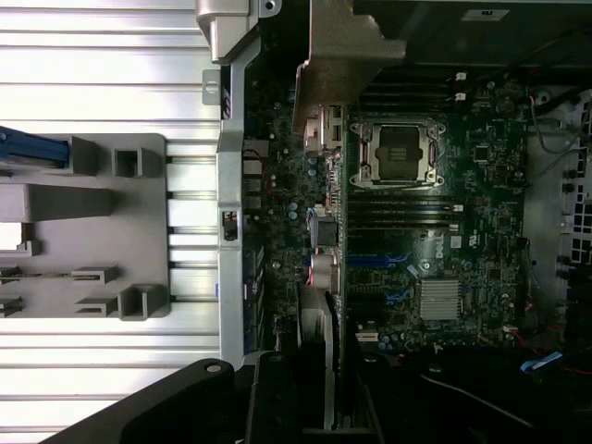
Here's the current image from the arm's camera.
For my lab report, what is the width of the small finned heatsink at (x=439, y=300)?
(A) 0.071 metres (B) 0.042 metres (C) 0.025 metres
(B)
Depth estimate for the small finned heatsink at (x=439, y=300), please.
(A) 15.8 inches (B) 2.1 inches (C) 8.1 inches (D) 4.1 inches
(A)
